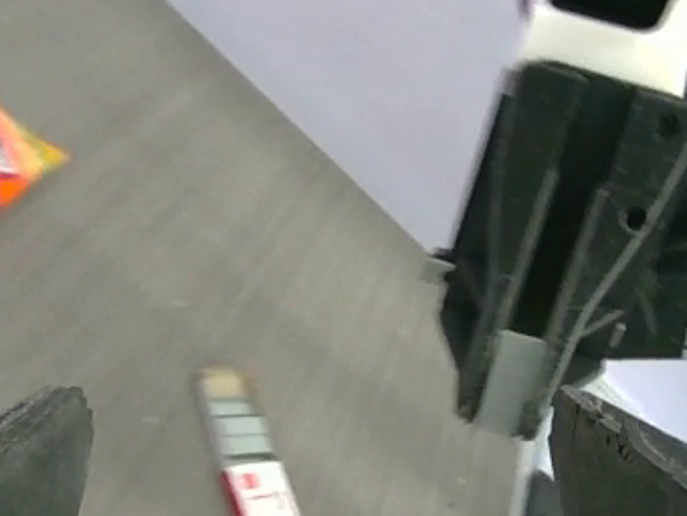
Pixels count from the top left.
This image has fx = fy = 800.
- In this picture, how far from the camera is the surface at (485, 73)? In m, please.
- 0.740 m
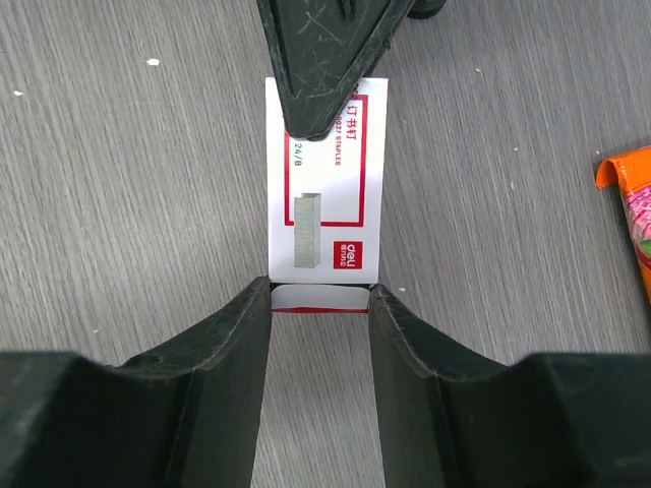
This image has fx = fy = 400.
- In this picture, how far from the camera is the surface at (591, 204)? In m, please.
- 0.244 m
